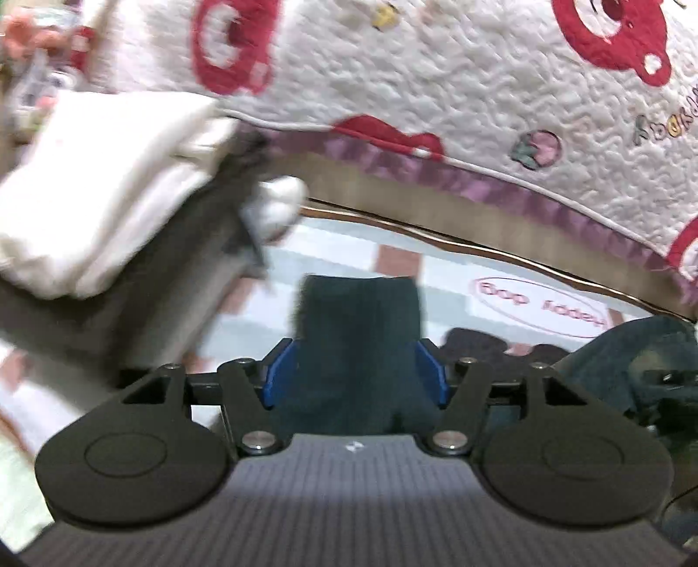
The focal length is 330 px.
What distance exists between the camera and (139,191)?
0.678 feet

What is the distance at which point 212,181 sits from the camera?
0.29 meters

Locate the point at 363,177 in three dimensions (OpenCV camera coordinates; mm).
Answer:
(20, -154, 502)

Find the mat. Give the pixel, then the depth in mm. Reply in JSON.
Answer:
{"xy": [344, 248], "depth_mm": 478}

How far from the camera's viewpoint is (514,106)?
0.36 meters

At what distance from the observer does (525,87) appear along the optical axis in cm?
33.9

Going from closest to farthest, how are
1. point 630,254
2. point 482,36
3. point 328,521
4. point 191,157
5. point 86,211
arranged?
point 328,521
point 86,211
point 191,157
point 482,36
point 630,254

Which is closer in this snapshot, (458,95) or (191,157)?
(191,157)

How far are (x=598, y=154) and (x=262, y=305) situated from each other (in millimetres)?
522

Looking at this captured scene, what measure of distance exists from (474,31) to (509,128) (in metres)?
0.15

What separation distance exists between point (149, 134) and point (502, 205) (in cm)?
47.5

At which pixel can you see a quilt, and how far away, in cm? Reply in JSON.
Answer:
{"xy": [458, 87], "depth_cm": 36.8}

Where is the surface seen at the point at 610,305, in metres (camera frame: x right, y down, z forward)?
(0.482, 0.059, 0.460)

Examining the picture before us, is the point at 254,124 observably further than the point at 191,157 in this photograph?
Yes

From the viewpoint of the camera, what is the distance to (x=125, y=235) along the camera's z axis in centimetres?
19.2

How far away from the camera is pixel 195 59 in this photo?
1.337 feet

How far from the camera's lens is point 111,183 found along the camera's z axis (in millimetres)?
181

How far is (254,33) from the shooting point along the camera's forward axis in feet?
1.19

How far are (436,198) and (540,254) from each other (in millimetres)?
216
